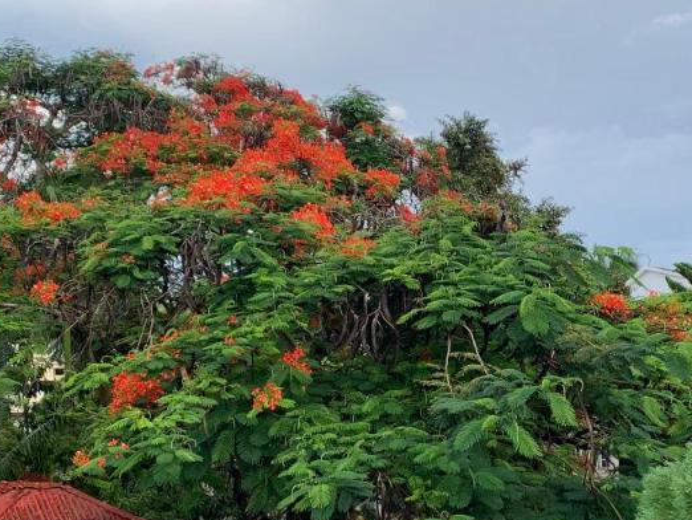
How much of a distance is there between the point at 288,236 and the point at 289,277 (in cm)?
73

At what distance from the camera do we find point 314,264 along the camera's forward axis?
8041 millimetres

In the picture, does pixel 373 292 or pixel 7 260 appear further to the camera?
pixel 7 260

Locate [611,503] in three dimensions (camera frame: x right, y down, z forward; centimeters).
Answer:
(191, 175, 655)

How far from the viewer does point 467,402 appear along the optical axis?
19.7 ft

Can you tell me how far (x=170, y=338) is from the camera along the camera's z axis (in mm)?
7732

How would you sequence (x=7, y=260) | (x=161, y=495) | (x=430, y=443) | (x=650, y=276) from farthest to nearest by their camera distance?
(x=650, y=276) → (x=161, y=495) → (x=7, y=260) → (x=430, y=443)

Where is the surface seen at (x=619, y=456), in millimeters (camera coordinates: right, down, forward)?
(2063, 1484, 6876)

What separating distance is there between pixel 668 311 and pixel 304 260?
131 inches

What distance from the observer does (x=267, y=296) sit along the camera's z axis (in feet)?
24.8

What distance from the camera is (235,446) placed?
7394 mm

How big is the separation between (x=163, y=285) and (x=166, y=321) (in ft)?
2.41

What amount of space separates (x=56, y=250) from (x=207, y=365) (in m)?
3.09

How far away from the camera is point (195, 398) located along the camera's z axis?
6900mm

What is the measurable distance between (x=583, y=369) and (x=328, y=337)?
91.2 inches

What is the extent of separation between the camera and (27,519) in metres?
10.1

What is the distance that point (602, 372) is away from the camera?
23.0 ft

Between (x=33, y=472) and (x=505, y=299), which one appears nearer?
(x=505, y=299)

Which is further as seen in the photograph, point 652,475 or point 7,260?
point 7,260

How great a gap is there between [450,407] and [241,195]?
3.66 m

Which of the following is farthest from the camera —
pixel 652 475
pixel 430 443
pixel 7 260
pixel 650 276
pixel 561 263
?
pixel 650 276

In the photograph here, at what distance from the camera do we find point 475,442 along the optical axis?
5.89 meters

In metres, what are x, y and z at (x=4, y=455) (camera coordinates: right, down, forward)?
(-4.49, 2.62, 12.84)
